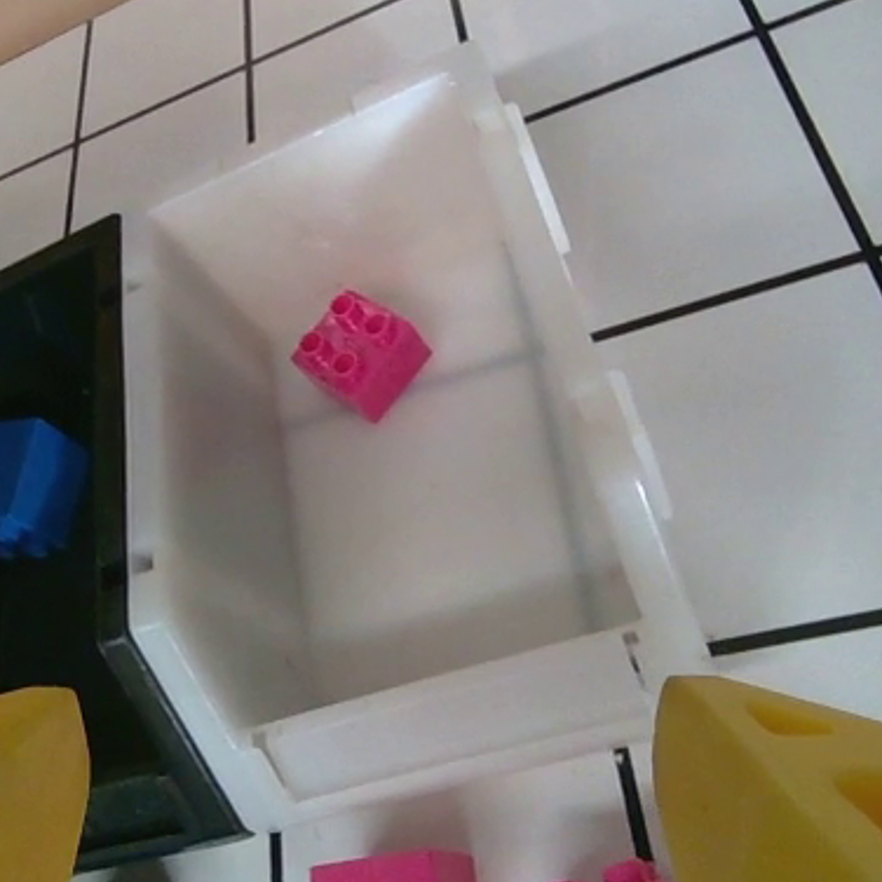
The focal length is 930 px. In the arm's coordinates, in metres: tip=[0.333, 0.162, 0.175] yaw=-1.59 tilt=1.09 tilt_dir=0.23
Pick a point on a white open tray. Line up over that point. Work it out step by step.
White open tray: at (439, 500)
Spot straight below the gripper: (638, 864)
Offset right in the picture ≈ -0.046 m
Offset up in the picture ≈ 0.105 m
Picture right, in the arm's axes = (cos(yaw), sin(yaw)) = (cos(-1.59), sin(-1.59)) = (-0.019, -1.000)
Picture up, in the arm's axes = (-sin(yaw), cos(yaw)) = (1.000, -0.019)
Move = offset right * picture right + offset up * picture up = -0.046 * (-0.019, -1.000) + 0.105 * (1.000, -0.019) = (0.106, 0.044) m
New position = tip + move = (0.333, 0.162) + (0.106, 0.044) = (0.439, 0.206) m
Distance to move = sqrt(0.106^2 + 0.044^2) = 0.115 m
Lined up before the move (within 0.02 m)? 0.115 >= 0.02, so no
